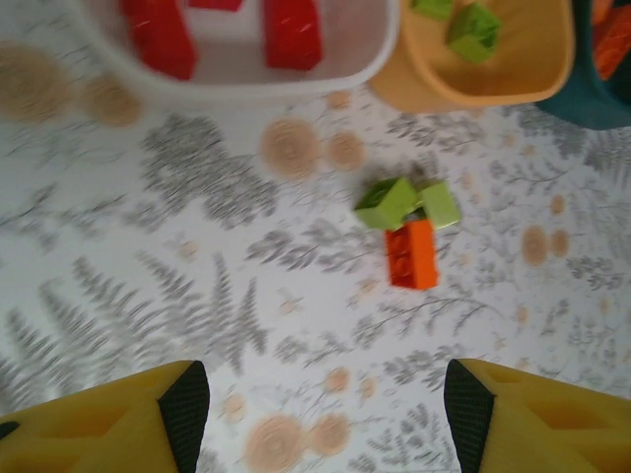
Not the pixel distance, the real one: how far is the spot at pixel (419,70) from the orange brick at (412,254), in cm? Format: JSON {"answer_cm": 11.7}
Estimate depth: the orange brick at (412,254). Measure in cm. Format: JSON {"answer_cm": 26.3}
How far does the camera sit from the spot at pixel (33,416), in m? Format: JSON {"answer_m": 0.066}
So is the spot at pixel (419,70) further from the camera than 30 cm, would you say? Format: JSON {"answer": false}
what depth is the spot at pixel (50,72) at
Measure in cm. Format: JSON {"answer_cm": 19.6}
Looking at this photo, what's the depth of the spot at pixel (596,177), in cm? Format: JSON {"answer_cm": 41.5}
